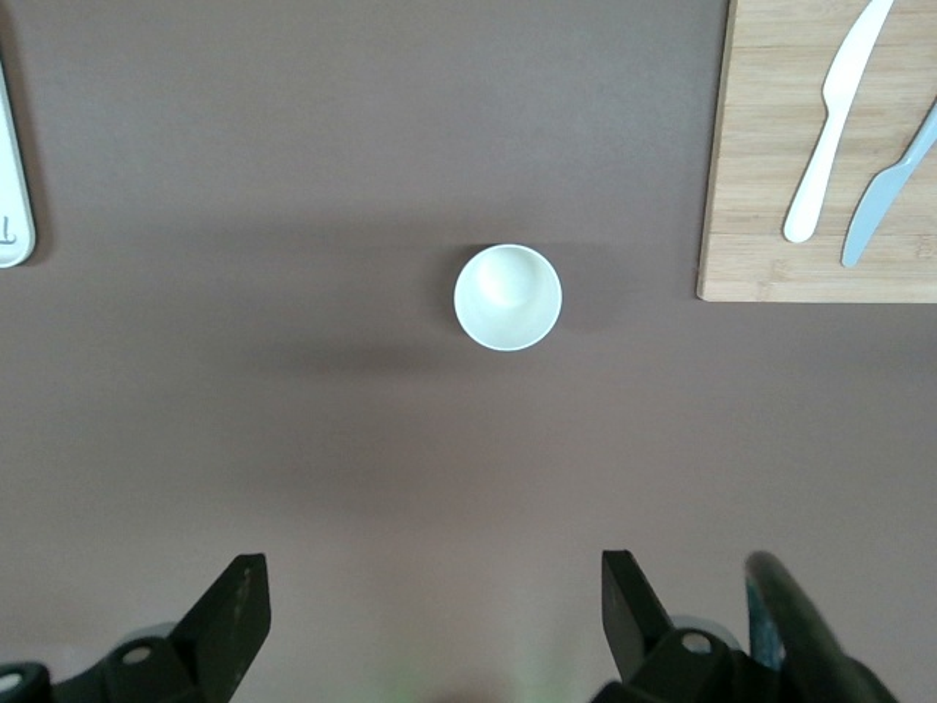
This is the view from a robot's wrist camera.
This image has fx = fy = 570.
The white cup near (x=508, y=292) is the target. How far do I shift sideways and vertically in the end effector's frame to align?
4.5cm to the right, 7.5cm up

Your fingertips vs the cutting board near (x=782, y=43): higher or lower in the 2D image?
lower

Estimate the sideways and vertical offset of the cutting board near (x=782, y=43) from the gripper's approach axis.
23.5cm to the right, 25.2cm up

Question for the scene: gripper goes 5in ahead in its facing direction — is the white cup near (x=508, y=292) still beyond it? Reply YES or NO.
YES

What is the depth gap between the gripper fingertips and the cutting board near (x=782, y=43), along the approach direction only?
26.5cm

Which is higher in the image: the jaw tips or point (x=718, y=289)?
point (x=718, y=289)

